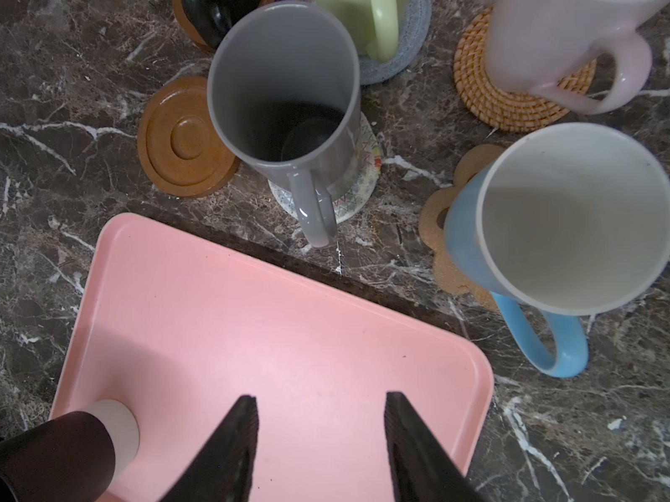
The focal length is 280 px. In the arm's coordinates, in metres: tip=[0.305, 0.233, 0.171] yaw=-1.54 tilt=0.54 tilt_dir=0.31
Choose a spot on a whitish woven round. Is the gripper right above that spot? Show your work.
Whitish woven round: pixel (359, 191)
Where the gripper would land: (351, 321)
Offset right in the picture: about 0.007 m
Offset up in the picture: about 0.107 m
Picture right, in the arm's axes = (cos(yaw), sin(yaw)) = (cos(-1.54), sin(-1.54)) = (0.031, -1.000)
Picture up, in the arm's axes = (-sin(yaw), cos(yaw)) = (1.000, 0.031)
Move = offset right * picture right + offset up * picture up = 0.007 * (0.031, -1.000) + 0.107 * (1.000, 0.031) = (0.107, -0.004) m
Target = tip + move = (0.305, 0.233) + (0.107, -0.004) = (0.412, 0.229) m
Length of the move = sqrt(0.107^2 + (-0.004)^2) = 0.107 m
Lined up (within 0.02 m)? 0.107 >= 0.02, so no
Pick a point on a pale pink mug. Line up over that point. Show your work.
Pale pink mug: pixel (551, 47)
Where the gripper would land: (351, 321)
Offset right in the picture: about 0.123 m
Offset up in the picture: about 0.167 m
Picture right, in the arm's axes = (cos(yaw), sin(yaw)) = (cos(-1.54), sin(-1.54)) = (0.031, -1.000)
Picture up, in the arm's axes = (-sin(yaw), cos(yaw)) = (1.000, 0.031)
Move = offset right * picture right + offset up * picture up = 0.123 * (0.031, -1.000) + 0.167 * (1.000, 0.031) = (0.171, -0.118) m
Target = tip + move = (0.305, 0.233) + (0.171, -0.118) = (0.476, 0.115) m
Length of the move = sqrt(0.171^2 + (-0.118)^2) = 0.208 m
Lined up before the move (within 0.02 m)? 0.208 >= 0.02, so no
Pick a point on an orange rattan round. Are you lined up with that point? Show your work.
Orange rattan round: pixel (481, 100)
Where the gripper would land: (351, 321)
Offset right in the picture: about 0.108 m
Offset up in the picture: about 0.176 m
Picture right, in the arm's axes = (cos(yaw), sin(yaw)) = (cos(-1.54), sin(-1.54)) = (0.031, -1.000)
Picture up, in the arm's axes = (-sin(yaw), cos(yaw)) = (1.000, 0.031)
Move = offset right * picture right + offset up * picture up = 0.108 * (0.031, -1.000) + 0.176 * (1.000, 0.031) = (0.179, -0.103) m
Target = tip + move = (0.305, 0.233) + (0.179, -0.103) = (0.484, 0.130) m
Length of the move = sqrt(0.179^2 + (-0.103)^2) = 0.207 m
Lined up (within 0.02 m)? 0.207 >= 0.02, so no
